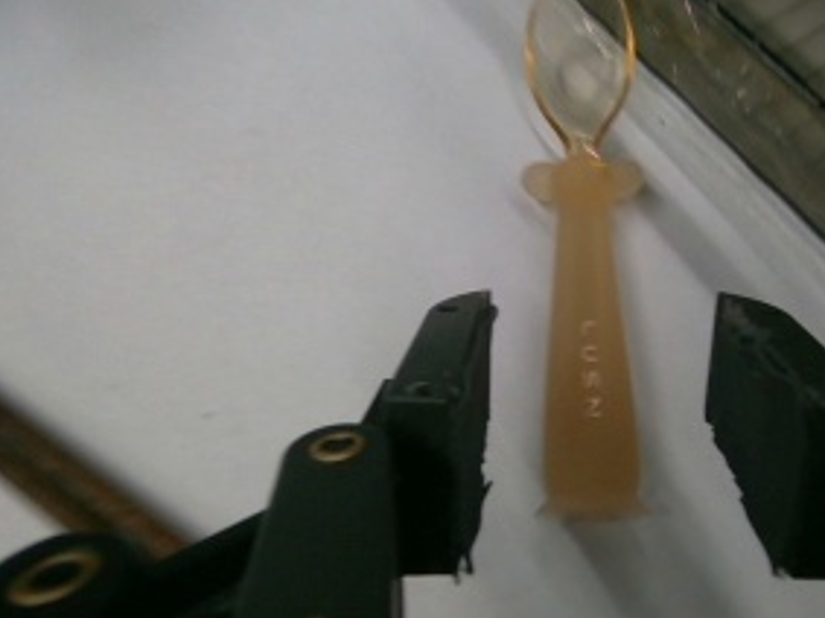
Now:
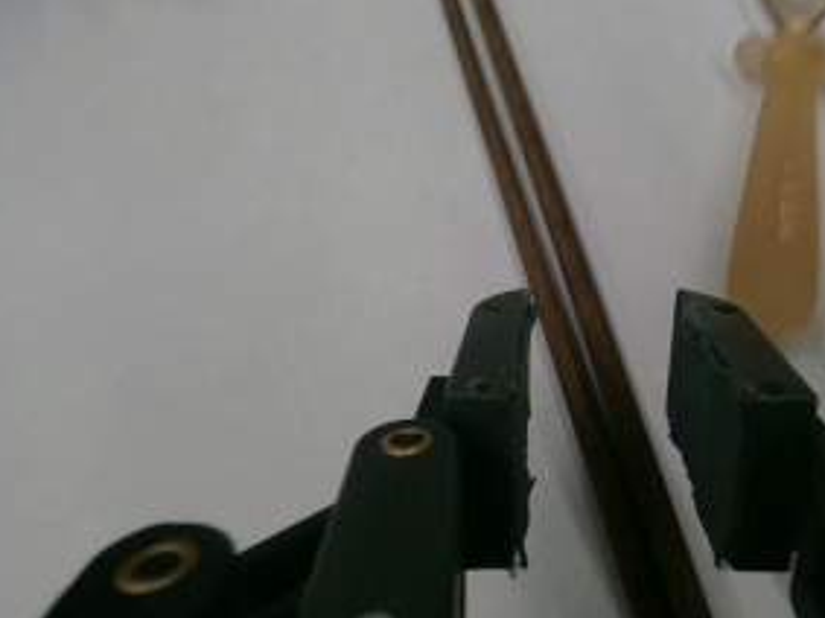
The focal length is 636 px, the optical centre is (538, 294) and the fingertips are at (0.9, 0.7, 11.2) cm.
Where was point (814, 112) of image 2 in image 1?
[611, 232]
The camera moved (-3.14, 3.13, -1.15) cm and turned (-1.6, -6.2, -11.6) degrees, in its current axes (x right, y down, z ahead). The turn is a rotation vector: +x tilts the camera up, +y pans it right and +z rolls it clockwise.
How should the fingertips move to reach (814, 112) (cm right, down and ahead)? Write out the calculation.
Match in image 1: (611, 232)
Lens distortion: small
Corrected for the turn = (611, 232) rotated by (1.6, 6.2, 11.6) degrees = (695, 236)
Disparity in y = 236 − 112 = 124 px
Pixels from centre = 236 − 294 = -58 px
Depth = (focal length × move down − pixels from centre × move ahead) / disparity = (636 × 3.13 − (-58) × (-1.15)) / 124 = (1990.68 − 66.7) / 124 = 1923.98 / 124 = 15.5 cm
Right of the camera = (x − centre x) × depth / focal length = (814 − 538) × 15.5 / 636 = 6.7 cm
Down from the camera = (y − centre y) × depth / focal length = (112 − 294) × 15.5 / 636 = -4.4 cm
From the fingertips = (right, down, depth) − fingertips = (6.7, -4.4, 15.5) − (0.9, 0.7, 11.2) = (5.8, -5.1, 4.3) cm
Is that point where the fingertips would close? no
